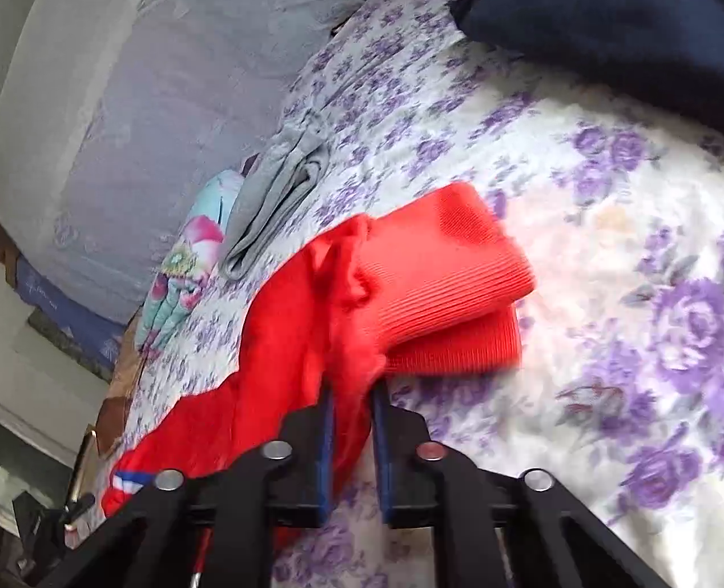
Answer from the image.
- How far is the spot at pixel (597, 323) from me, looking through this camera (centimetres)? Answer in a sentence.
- The z-distance from the camera to the spot at pixel (597, 323) is 9 cm.
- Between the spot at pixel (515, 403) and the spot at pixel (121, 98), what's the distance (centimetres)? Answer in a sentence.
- Measured point to point, the spot at pixel (515, 403) and the spot at pixel (121, 98) are 115 cm apart.
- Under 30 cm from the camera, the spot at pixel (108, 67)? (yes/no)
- No.
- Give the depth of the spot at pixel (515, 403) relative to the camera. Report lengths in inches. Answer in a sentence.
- The estimated depth of the spot at pixel (515, 403) from the camera is 4 in.
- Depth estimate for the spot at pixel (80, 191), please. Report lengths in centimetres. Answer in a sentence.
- The spot at pixel (80, 191) has a depth from the camera of 88 cm.
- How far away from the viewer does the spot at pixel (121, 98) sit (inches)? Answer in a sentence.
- The range from the camera to the spot at pixel (121, 98) is 29 in.
